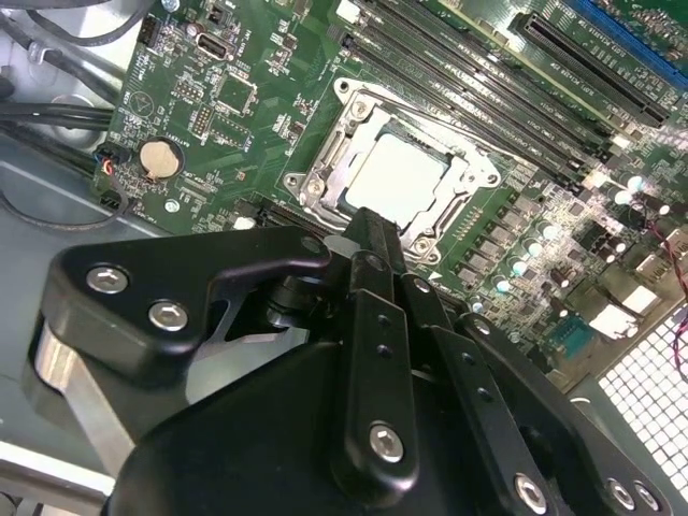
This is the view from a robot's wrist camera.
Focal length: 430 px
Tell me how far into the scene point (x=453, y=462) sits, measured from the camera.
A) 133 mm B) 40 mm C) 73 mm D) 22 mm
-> C)
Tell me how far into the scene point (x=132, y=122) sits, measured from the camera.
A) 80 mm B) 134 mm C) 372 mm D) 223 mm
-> D)
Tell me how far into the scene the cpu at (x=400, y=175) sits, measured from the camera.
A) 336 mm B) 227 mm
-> B)
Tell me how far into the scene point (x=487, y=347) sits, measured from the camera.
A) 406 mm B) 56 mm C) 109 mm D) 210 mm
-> C)
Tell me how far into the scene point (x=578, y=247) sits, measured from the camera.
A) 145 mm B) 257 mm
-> B)
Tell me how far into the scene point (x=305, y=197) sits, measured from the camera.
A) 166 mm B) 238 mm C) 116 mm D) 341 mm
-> B)
